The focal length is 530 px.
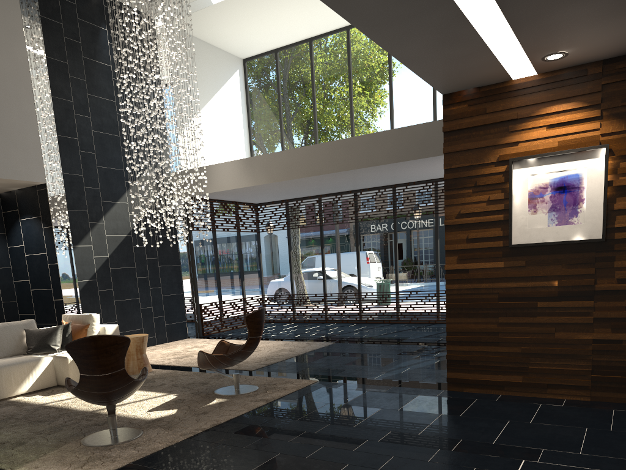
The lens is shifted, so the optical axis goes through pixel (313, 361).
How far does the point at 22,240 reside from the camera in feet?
28.2

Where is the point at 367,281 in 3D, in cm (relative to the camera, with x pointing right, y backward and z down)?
(116, -1133, -172)

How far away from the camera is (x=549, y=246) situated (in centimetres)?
464

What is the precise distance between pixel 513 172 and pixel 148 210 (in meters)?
6.17

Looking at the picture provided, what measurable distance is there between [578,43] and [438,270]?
6.68 m

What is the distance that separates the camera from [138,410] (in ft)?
17.4

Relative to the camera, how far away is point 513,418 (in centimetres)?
435

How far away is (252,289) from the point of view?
12.5 metres

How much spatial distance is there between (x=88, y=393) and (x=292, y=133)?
361 inches

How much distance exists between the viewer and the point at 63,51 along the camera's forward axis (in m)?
8.16

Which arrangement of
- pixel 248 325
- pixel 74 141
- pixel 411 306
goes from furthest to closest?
pixel 411 306 → pixel 74 141 → pixel 248 325

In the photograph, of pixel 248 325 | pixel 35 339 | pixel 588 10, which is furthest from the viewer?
pixel 35 339

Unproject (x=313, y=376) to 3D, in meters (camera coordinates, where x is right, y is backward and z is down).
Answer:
(0.01, -6.45, 0.17)

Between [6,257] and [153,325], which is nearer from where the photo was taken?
[6,257]

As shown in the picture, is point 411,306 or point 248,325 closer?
point 248,325

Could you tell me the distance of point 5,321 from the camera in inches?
349

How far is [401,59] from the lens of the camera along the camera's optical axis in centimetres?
392

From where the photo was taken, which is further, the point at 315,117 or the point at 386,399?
the point at 315,117

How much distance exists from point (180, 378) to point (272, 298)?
20.2 ft

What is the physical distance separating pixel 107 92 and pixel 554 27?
772 cm

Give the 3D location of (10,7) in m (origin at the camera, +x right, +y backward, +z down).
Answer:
(-4.28, -7.45, -5.01)

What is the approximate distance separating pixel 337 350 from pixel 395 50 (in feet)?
16.1

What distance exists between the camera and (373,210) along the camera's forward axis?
10.9 metres
